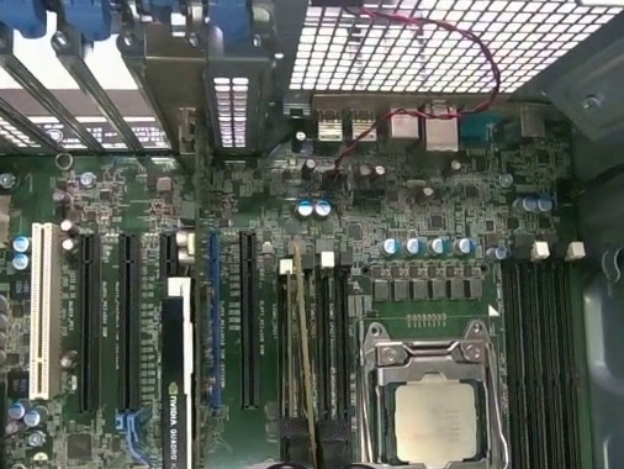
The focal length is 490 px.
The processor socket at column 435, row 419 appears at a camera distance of 25.4 cm.
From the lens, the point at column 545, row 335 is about 27.2 cm away.
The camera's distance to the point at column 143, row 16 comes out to 15.1 cm.
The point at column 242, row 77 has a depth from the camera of 17.0 cm.
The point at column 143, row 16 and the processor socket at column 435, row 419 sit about 22.6 cm from each other.
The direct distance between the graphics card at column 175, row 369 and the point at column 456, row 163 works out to 18.0 cm.
